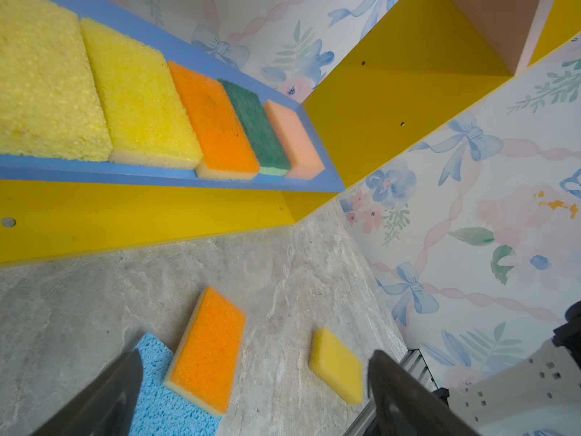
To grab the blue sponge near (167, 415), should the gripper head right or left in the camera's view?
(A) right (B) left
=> (B) left
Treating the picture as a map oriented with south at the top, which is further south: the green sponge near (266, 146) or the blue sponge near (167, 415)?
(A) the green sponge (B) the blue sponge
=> (A) the green sponge
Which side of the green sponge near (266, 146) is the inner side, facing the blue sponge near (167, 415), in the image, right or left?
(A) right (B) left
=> (B) left
